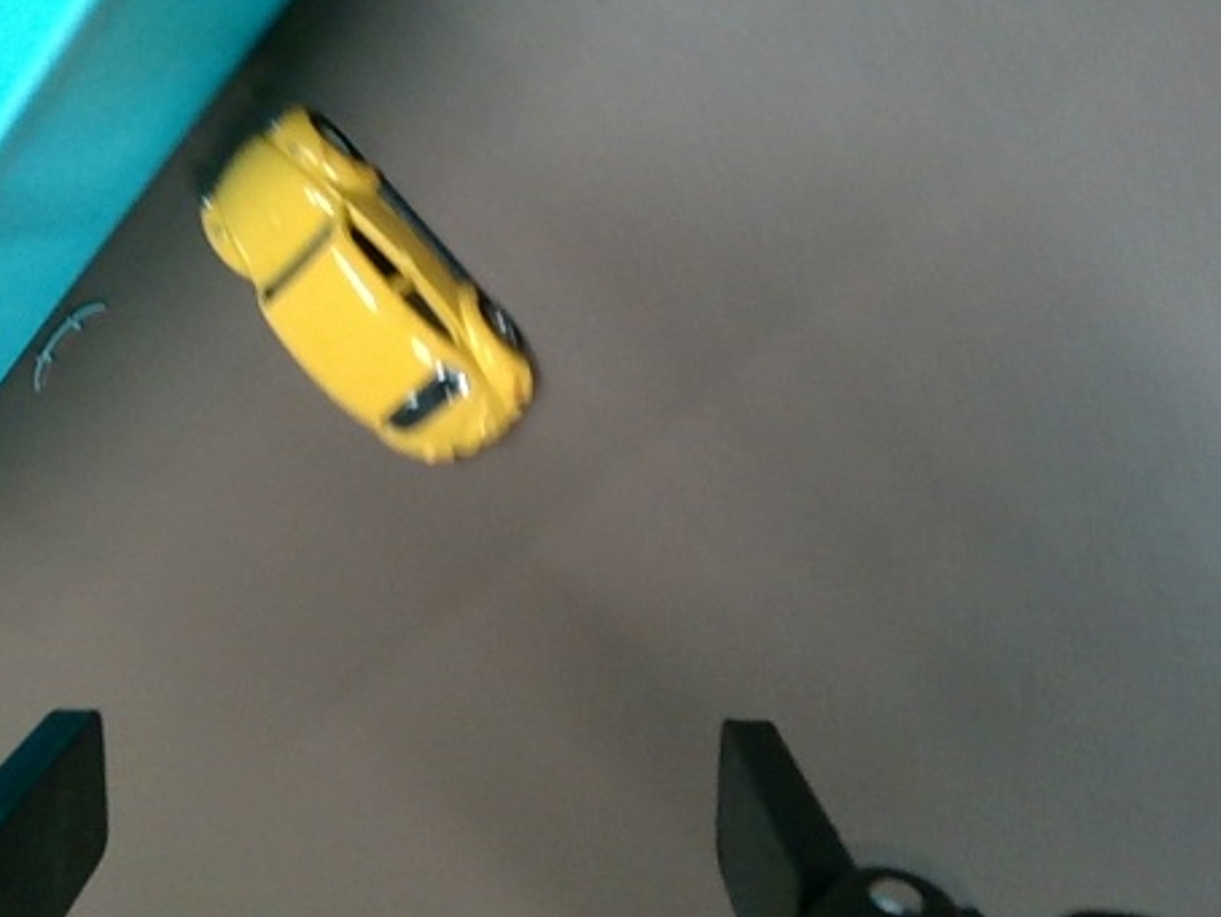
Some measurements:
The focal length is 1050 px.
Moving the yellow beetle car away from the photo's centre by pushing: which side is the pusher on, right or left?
right
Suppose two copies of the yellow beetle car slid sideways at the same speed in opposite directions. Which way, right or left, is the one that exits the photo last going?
right
